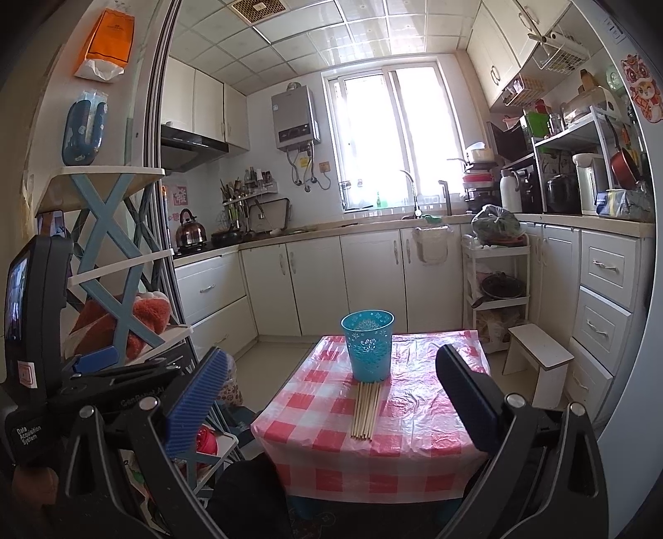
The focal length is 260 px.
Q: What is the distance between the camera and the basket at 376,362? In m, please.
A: 0.593 m
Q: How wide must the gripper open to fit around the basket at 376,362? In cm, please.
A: 11.0 cm
